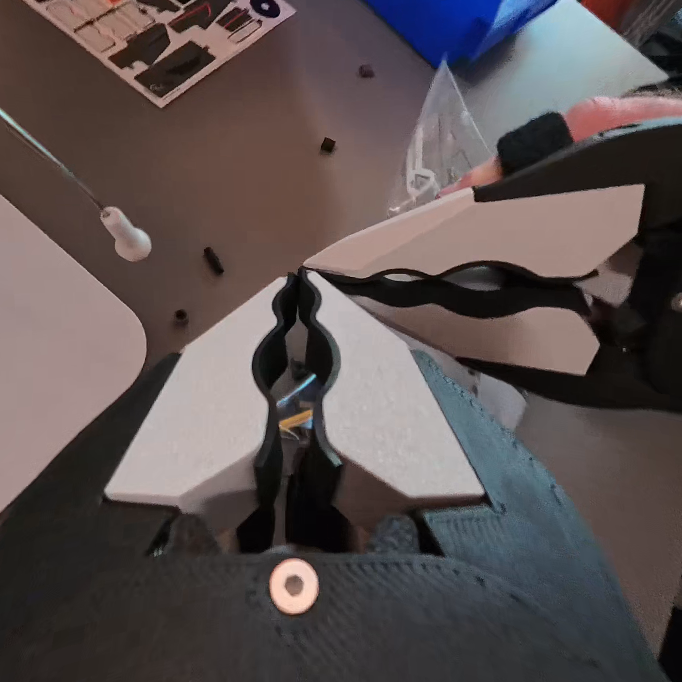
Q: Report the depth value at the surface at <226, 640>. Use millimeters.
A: Roughly 46 mm.
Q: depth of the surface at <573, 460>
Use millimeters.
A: Close to 264 mm.
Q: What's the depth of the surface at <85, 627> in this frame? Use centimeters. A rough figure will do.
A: 4 cm.
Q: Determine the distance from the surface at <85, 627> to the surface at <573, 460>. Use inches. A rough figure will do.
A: About 11 in.
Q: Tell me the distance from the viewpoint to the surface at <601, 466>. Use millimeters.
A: The surface at <601, 466> sits about 270 mm away.
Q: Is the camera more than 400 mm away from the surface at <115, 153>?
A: nope
